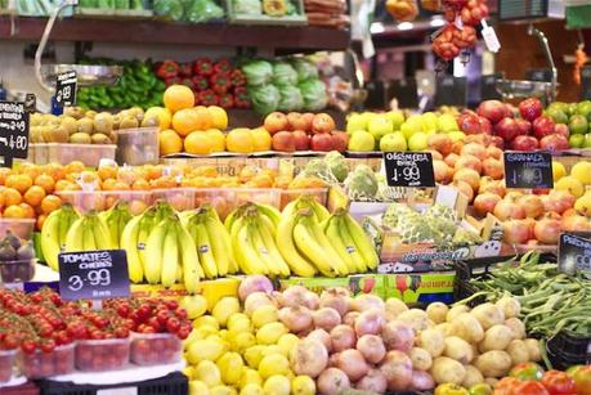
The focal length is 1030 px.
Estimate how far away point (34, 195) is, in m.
4.312
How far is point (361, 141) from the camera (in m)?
6.039
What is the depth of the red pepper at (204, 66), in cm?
859.4
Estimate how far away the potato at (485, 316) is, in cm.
367.8
